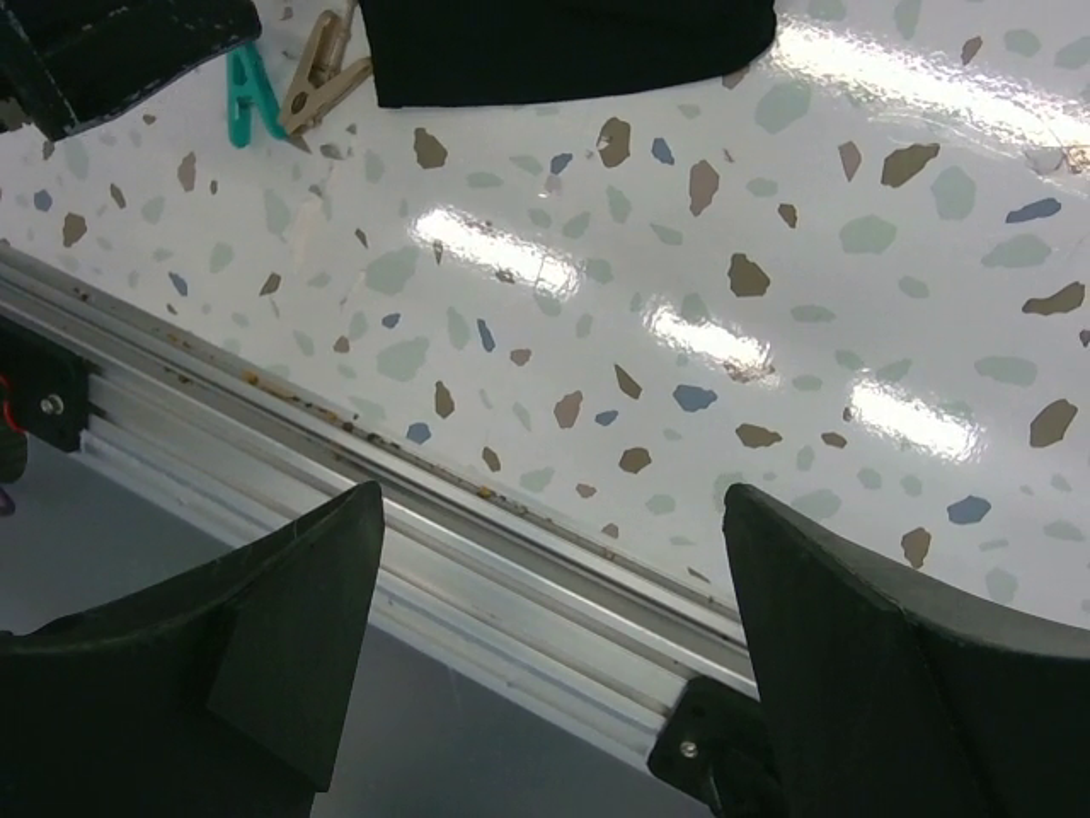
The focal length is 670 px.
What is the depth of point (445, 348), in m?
0.334
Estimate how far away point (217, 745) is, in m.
0.076
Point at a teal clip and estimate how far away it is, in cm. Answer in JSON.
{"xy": [247, 80], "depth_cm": 31.3}
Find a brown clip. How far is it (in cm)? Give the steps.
Position in the image: (324, 84)
Endpoints: (300, 58), (359, 83)
Span in pixels = √((359 - 300)² + (83 - 58)²) = 64 px
Physical span ≈ 2.9 cm
Depth = focal length × physical span / span in pixels = 670 × 2.9 / 64 = 30.4 cm
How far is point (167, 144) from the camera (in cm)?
35.0
